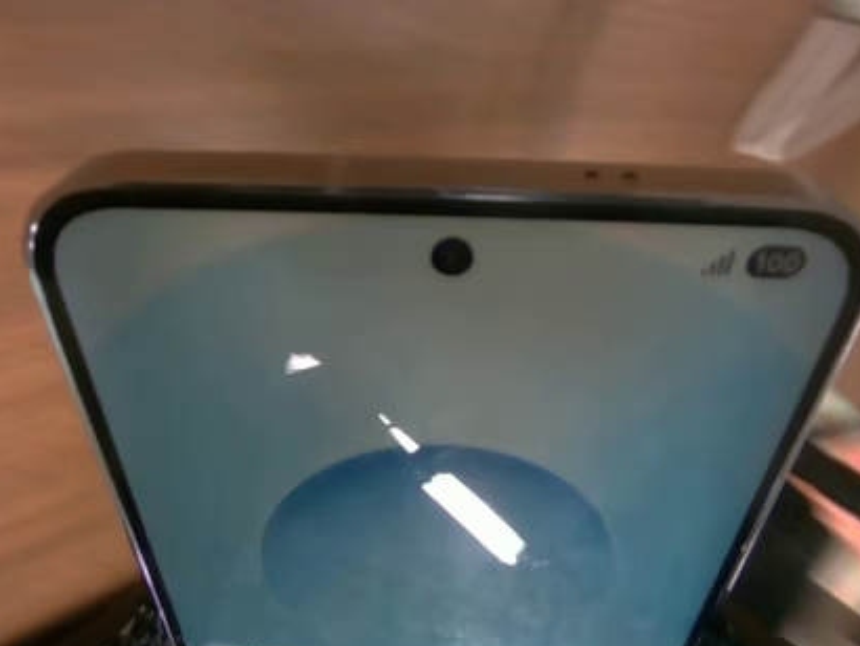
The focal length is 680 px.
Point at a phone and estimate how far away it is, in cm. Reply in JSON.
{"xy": [447, 374], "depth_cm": 7.1}
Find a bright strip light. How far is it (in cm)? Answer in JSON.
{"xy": [470, 512], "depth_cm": 8.1}
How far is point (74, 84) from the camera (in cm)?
14.7
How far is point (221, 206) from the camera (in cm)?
6.1
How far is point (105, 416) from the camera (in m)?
0.07
